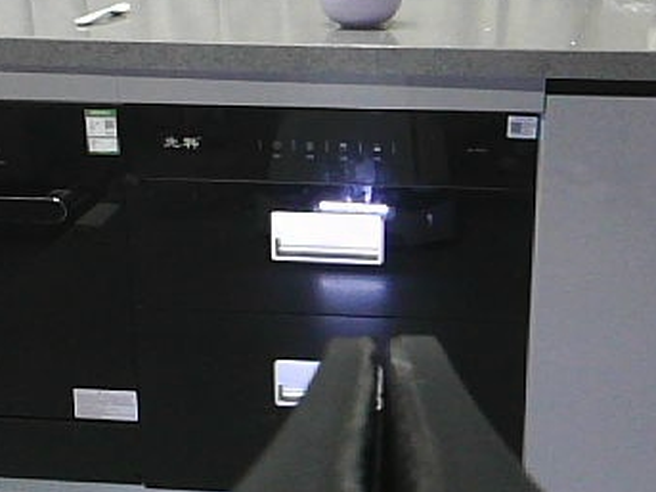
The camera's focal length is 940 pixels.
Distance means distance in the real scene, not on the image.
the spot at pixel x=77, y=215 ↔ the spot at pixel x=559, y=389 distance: 0.75 m
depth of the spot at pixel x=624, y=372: 1.38 m
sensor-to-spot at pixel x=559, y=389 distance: 1.40 m
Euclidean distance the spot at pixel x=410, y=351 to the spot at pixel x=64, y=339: 1.44 m
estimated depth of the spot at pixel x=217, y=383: 1.48 m
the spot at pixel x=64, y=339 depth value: 1.49 m
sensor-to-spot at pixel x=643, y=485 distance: 1.45 m
